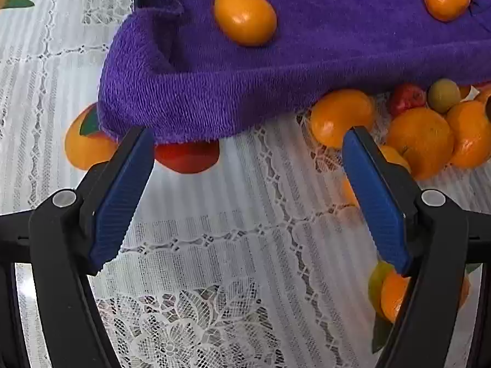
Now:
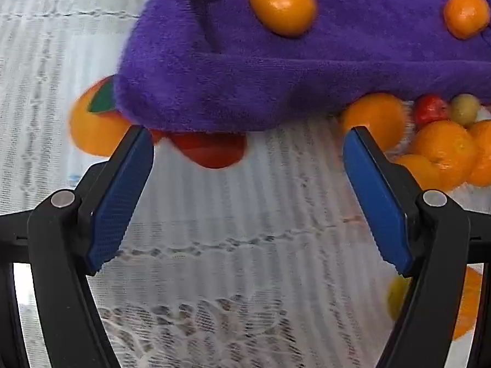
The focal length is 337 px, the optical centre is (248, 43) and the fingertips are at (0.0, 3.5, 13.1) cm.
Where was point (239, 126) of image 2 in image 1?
[207, 135]
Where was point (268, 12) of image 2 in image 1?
[231, 27]
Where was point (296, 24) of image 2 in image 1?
[258, 35]
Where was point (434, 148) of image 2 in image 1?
[404, 136]
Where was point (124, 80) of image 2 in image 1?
[104, 105]
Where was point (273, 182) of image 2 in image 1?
[245, 181]
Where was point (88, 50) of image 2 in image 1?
[76, 83]
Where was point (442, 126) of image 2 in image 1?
[415, 113]
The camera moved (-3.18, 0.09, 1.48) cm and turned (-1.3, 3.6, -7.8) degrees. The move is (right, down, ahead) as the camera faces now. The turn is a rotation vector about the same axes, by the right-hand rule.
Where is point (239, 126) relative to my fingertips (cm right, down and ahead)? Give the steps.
Match in image 1: (207, 135)
Lens distortion: small
With the camera's turn undone = (207, 135) rotated by (1.3, -3.6, 7.8) degrees = (174, 120)
Shift in x = 174 - 239 = -65 px
Pixels from centre = 174 - 248 = -74 px
Depth = (focal length * move right - pixels from centre * move ahead) / shift = (337 * (-3.18) - (-74) * 1.48) / (-65) = (-1071.66 - (-109.52)) / (-65) = -962.14 / (-65) = 14.8 cm
Right of the camera = (x - centre x) * depth / focal length = (239 - 248) * 14.8 / 337 = -0.4 cm
Down from the camera = (y - centre y) * depth / focal length = (126 - 43) * 14.8 / 337 = 3.6 cm
From the fingertips = (right, down, depth) - fingertips = (-0.4, 3.6, 14.8) - (0.0, 3.5, 13.1) = (-0.4, 0.1, 1.7) cm
If I closed now, would that point be between the fingertips? no
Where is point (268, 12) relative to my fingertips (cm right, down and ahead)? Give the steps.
Match in image 1: (231, 27)
Lens distortion: small
With the camera's turn undone = (231, 27) rotated by (1.3, -3.6, 7.8) degrees = (213, 16)
Shift in x = 213 - 268 = -55 px
Pixels from centre = 213 - 248 = -35 px
Depth = (focal length * move right - pixels from centre * move ahead) / shift = (337 * (-3.18) - (-35) * 1.48) / (-55) = (-1071.66 - (-51.8)) / (-55) = -1019.86 / (-55) = 18.5 cm
Right of the camera = (x - centre x) * depth / focal length = (268 - 248) * 18.5 / 337 = 1.1 cm
Down from the camera = (y - centre y) * depth / focal length = (12 - 43) * 18.5 / 337 = -1.7 cm
From the fingertips = (right, down, depth) - fingertips = (1.1, -1.7, 18.5) - (0.0, 3.5, 13.1) = (1.1, -5.2, 5.4) cm
If I closed now, would that point be between the fingertips? no
